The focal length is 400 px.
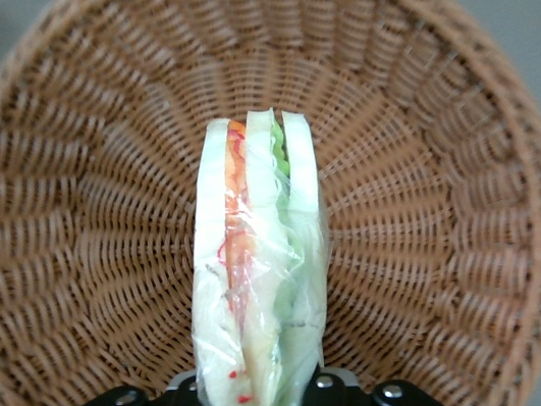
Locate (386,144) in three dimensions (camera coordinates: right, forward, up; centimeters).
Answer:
(6.5, 21.9, 3.3)

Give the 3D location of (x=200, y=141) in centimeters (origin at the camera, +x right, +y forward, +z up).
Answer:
(-4.0, 23.0, 3.5)

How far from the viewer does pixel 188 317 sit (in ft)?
0.76

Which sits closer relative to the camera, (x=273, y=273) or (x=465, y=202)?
(x=273, y=273)

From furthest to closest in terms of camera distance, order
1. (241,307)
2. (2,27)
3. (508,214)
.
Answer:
(2,27) > (508,214) > (241,307)

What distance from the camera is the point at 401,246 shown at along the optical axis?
0.720 ft

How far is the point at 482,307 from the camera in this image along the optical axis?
0.19 meters

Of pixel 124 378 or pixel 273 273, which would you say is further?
pixel 124 378

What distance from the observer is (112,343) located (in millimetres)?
238

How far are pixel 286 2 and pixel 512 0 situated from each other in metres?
0.14

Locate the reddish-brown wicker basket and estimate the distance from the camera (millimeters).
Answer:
[443, 210], 217 millimeters

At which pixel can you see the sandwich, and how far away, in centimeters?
(261,283), 11.2 centimeters

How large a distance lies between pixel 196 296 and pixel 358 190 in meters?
0.13

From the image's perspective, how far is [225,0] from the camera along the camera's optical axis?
206 mm

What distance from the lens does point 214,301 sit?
0.369 ft

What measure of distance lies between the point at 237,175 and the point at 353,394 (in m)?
0.07

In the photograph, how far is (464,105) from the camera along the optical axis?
0.621 feet

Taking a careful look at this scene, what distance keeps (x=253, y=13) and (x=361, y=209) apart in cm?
12.2

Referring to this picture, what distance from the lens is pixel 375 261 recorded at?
22.2cm
